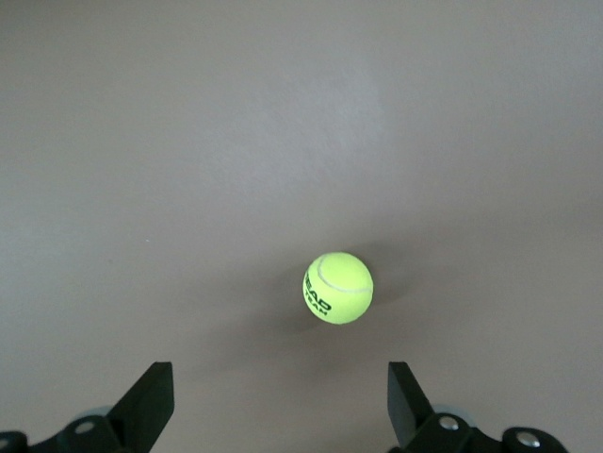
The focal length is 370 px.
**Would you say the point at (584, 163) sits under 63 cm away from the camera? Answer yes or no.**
Yes.

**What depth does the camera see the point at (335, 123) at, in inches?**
Approximately 14.2 in.

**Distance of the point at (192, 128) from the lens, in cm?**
Approximately 36.6 cm.

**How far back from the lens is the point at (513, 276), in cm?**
Approximately 37.0 cm.

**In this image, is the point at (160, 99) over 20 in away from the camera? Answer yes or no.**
No.

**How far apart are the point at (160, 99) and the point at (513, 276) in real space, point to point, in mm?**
Approximately 398 mm.

